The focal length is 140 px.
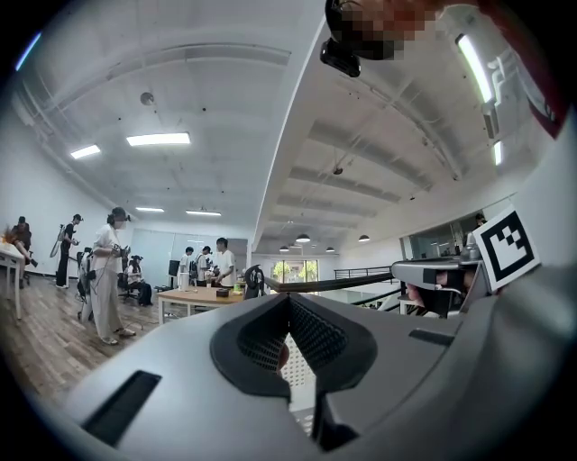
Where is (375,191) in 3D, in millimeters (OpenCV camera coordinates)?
(3478, -1466, 4675)

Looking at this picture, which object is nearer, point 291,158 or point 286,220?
point 291,158

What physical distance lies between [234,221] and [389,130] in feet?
19.266

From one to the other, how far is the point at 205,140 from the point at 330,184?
144.34 inches

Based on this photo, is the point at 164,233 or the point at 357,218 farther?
the point at 357,218

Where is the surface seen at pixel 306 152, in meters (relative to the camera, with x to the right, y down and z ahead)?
(0.511, -1.895, 3.104)

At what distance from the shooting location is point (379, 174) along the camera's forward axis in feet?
12.206

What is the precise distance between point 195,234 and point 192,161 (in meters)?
2.974

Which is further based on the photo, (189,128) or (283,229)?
(283,229)

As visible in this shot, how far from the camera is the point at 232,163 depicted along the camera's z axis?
324.8 cm

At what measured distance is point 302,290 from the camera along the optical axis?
1.028 metres

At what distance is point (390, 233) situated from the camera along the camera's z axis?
218.61 inches

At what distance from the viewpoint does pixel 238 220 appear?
18.438 feet

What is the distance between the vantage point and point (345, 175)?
155.16 inches

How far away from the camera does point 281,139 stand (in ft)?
3.405

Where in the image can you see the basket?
(302, 396)

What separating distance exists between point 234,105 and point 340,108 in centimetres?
188.2

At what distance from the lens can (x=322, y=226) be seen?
283.94 inches
